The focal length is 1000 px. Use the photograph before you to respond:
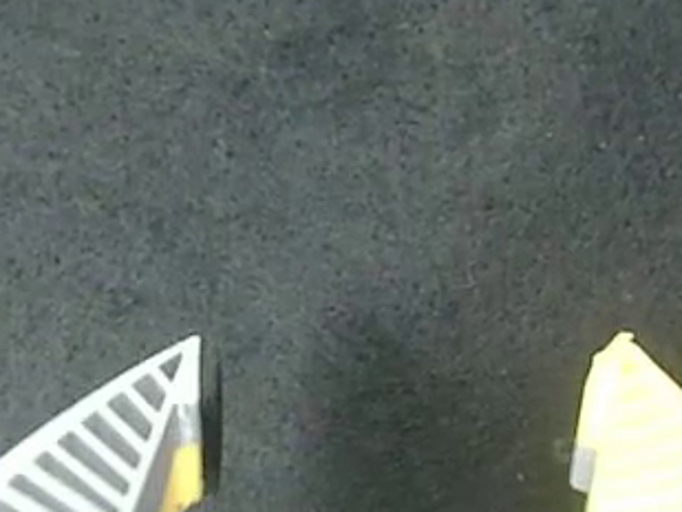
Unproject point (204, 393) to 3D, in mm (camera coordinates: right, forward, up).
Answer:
(-17, 121, -17)

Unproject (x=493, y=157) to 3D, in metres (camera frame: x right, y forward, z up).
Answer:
(0.024, 0.159, 0.015)

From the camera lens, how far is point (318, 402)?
0.528 feet

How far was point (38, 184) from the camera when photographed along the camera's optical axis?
0.159 meters

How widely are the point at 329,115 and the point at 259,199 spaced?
0.017 meters

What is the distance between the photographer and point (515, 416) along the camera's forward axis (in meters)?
0.161

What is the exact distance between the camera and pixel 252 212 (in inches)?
6.28

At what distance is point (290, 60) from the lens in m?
0.158

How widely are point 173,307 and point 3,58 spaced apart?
0.049 metres

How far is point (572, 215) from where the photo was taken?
15.9 centimetres

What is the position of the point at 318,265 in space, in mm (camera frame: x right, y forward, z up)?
(-4, 160, -2)

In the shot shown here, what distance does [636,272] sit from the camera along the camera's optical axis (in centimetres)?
16.0

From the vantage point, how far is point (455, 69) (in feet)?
0.519

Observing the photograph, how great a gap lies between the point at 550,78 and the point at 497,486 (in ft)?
0.211

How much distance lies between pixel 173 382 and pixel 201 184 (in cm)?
4.9

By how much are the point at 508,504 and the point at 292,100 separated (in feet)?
0.236

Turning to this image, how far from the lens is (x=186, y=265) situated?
16.0cm

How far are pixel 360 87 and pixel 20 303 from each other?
6.5 centimetres
